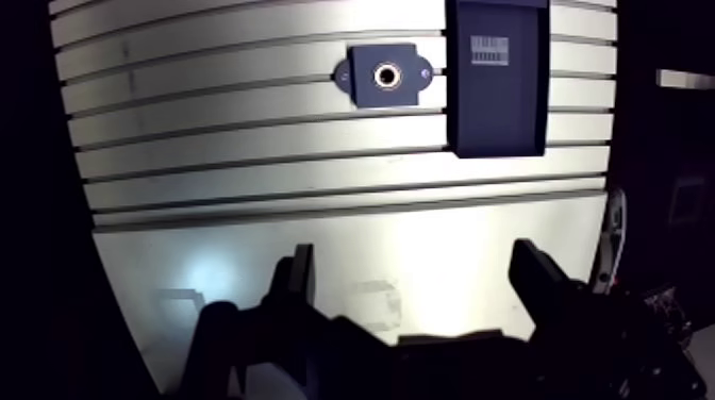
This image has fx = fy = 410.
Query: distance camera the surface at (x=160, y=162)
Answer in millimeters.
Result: I'd say 514 mm.
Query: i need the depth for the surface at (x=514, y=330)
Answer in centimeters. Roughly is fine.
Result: Roughly 63 cm from the viewpoint.
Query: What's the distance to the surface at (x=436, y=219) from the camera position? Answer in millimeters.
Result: That's 547 mm.
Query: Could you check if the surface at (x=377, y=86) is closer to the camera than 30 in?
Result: yes
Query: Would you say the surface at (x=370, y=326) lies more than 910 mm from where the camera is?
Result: no
